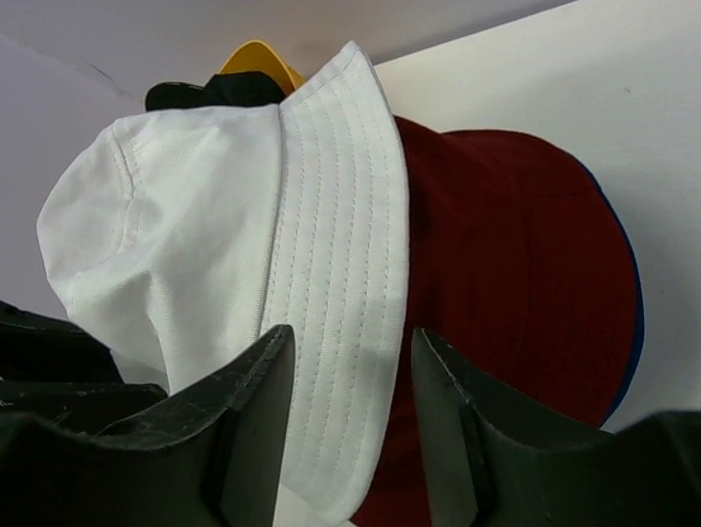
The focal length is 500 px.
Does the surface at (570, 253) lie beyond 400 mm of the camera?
No

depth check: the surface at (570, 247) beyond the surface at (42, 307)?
No

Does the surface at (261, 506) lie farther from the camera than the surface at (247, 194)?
No

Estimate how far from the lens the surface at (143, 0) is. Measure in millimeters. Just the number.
545

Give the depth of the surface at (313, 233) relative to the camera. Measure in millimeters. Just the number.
186

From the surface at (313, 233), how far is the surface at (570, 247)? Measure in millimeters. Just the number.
108

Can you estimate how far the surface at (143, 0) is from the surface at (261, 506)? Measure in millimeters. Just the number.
595

